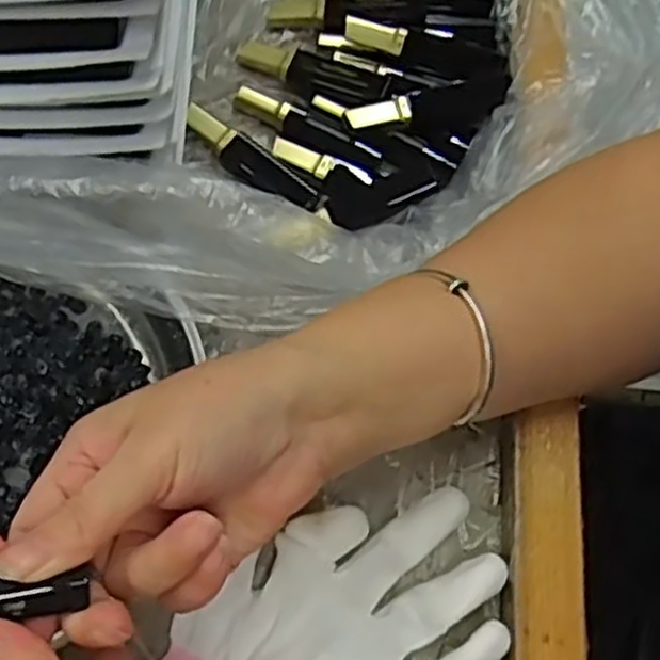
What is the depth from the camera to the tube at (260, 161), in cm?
41.7
